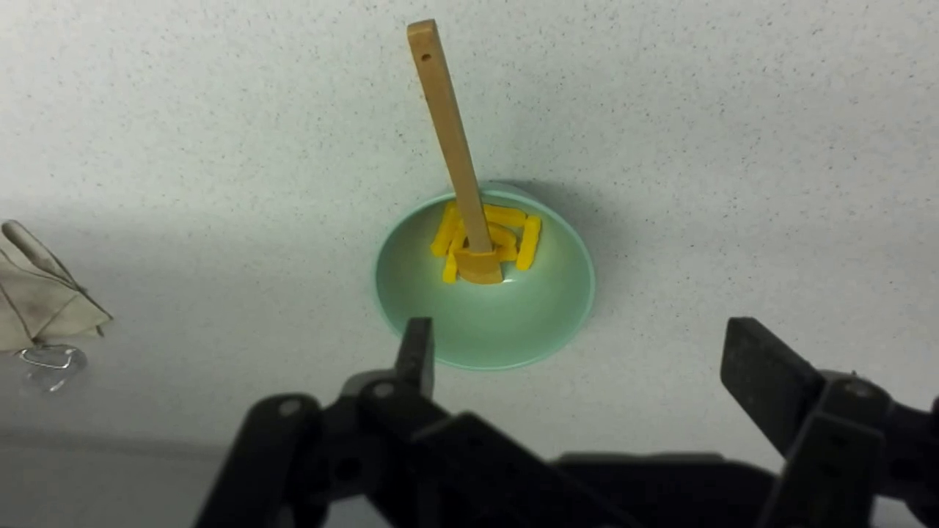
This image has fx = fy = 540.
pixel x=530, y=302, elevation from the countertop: 0.031 m.
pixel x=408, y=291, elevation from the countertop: 0.045 m.
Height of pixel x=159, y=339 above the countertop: 0.000 m.
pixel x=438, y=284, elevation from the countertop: 0.024 m.
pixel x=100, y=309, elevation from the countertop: 0.000 m.
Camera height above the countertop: 0.409 m.
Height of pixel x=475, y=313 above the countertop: 0.032 m.
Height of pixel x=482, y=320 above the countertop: 0.037 m.
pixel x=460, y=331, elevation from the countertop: 0.049 m.
